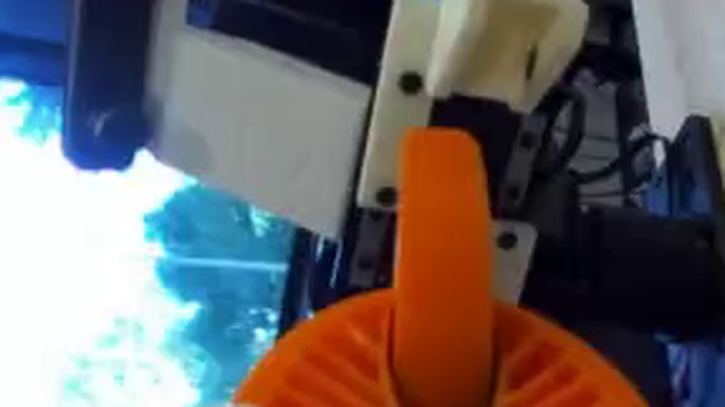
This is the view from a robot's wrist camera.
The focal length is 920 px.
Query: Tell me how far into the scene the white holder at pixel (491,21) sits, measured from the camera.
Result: 0.25 metres.
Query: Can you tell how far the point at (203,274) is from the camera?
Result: 2.99 metres.
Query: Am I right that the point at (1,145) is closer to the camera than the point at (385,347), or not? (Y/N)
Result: N.
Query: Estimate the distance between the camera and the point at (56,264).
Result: 2.92 metres.
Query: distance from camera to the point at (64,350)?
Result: 2.76 metres.
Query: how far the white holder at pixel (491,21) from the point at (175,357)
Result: 2.67 metres.
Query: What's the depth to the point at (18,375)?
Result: 2.68 metres.
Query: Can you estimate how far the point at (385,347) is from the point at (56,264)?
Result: 2.93 metres.
